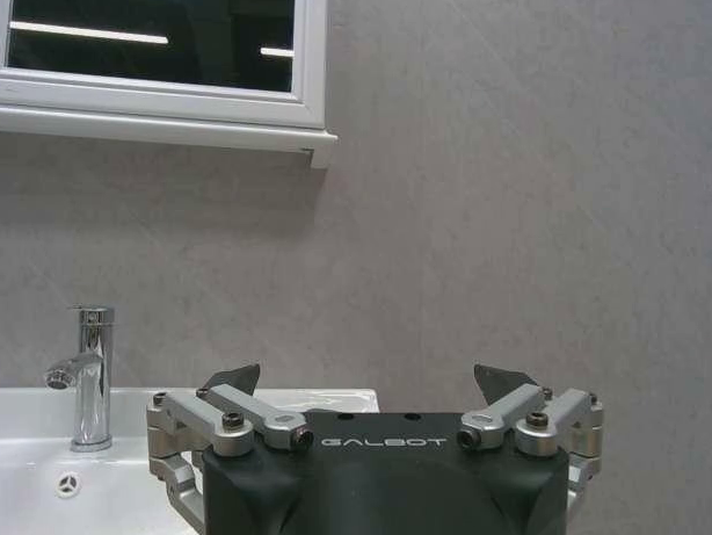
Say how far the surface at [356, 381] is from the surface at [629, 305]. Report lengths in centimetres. 50.4
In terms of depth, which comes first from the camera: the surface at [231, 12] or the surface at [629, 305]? surface at [231, 12]
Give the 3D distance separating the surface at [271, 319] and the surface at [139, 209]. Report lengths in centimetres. 26.6
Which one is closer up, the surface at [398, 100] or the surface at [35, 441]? surface at [35, 441]
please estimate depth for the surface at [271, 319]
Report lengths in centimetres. 71.1
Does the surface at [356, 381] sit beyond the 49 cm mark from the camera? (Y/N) Y
